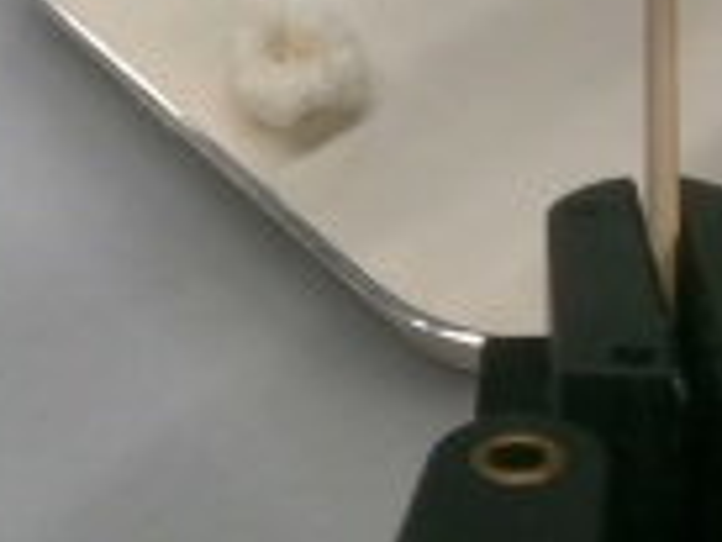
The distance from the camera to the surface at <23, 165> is 7.6 inches.
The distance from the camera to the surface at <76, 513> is 6.1 inches.
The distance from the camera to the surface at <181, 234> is 7.2 inches.
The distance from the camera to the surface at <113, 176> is 7.5 inches.
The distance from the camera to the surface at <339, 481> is 6.1 inches.
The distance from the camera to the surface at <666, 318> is 3.2 inches.
